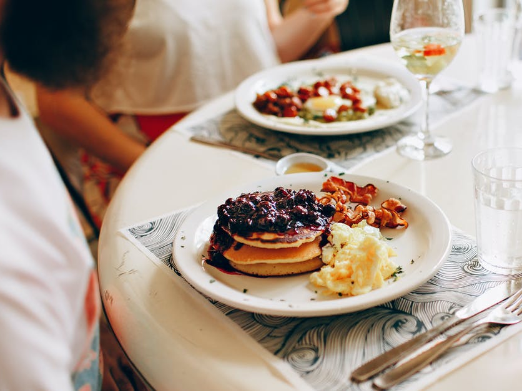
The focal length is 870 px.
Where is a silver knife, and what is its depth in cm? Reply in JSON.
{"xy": [443, 326], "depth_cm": 75.4}
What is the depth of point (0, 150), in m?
0.614
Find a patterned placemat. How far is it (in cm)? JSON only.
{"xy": [360, 328], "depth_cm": 76.4}
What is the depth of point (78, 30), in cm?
66.9
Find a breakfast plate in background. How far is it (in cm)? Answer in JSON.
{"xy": [298, 289], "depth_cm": 80.1}
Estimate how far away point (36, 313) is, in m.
0.620
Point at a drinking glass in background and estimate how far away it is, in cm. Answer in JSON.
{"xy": [509, 206], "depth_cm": 82.7}
